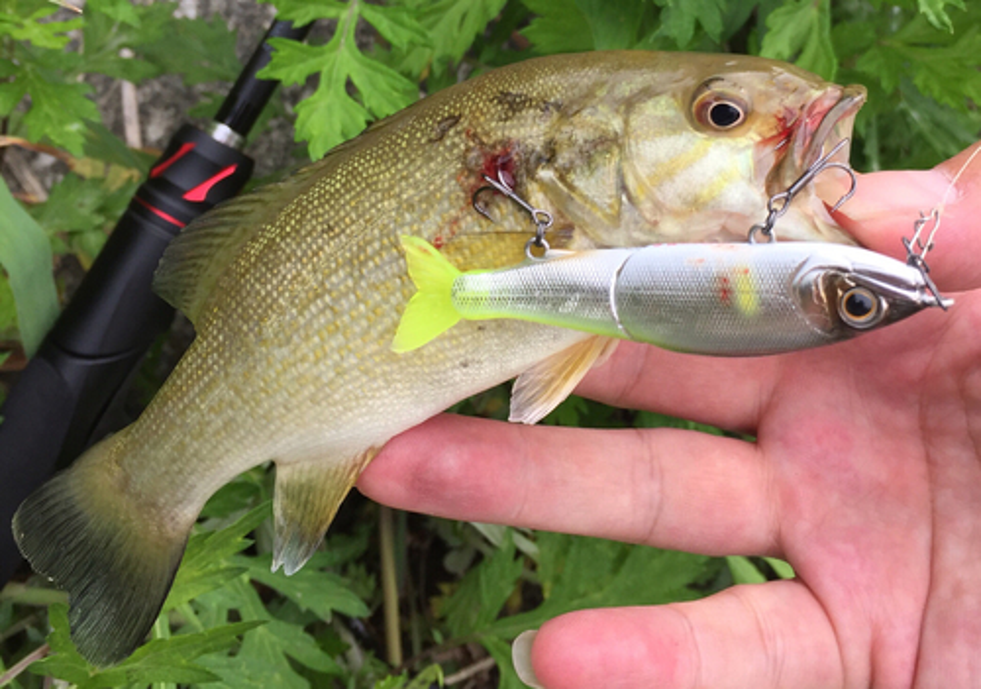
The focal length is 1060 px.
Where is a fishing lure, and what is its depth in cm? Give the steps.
Position in the image: (675, 295)
Edges: (409, 303), (946, 299)
Apparent size = √((946 - 409)² + (303 - 299)²) = 537 px
Real size ≈ 9.1 cm
Distance = focal length × real size / apparent size = 1060 × 9.1 / 537 = 18.0 cm
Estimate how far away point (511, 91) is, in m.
0.210
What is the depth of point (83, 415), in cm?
26.2
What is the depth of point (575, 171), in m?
0.205
